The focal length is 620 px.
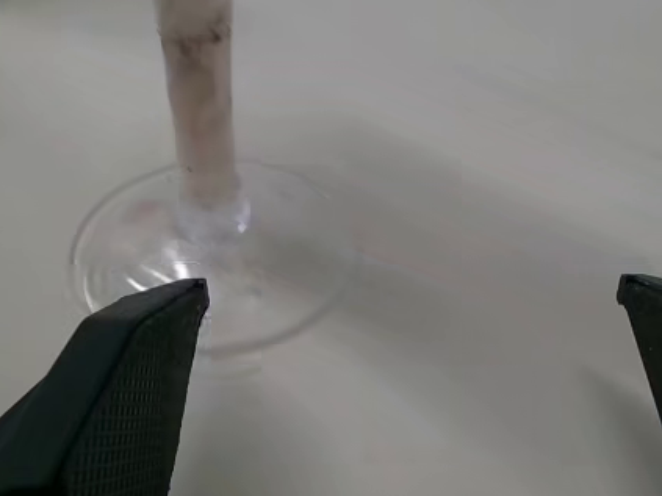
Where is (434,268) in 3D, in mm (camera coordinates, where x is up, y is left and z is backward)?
(-6, -28, -167)

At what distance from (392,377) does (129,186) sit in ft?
0.33

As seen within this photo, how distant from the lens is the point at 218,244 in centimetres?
16.7

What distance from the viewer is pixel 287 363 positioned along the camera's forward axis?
14.1cm

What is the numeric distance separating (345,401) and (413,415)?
0.01m

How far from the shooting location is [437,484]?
0.386 ft

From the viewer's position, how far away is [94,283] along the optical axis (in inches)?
6.14

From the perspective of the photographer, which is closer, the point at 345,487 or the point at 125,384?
the point at 125,384

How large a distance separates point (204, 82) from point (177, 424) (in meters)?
0.07

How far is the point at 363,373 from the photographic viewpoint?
140mm

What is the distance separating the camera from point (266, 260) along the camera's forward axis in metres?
0.17

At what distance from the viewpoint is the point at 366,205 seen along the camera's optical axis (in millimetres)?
185

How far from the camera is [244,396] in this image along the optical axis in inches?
5.22

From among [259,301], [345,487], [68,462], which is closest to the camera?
[68,462]

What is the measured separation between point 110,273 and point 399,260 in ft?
0.25

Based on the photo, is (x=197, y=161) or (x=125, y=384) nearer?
(x=125, y=384)

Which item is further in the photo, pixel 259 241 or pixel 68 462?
pixel 259 241

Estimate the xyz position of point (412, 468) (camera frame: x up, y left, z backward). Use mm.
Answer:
(-43, -16, -120)

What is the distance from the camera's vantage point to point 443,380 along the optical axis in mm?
137

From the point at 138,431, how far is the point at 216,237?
0.10 m

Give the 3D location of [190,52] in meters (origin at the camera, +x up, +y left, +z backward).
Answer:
(0.037, 0.027, -0.118)

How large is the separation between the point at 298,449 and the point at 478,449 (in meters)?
0.04

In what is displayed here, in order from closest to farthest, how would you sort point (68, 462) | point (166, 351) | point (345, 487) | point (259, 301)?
point (68, 462) < point (166, 351) < point (345, 487) < point (259, 301)
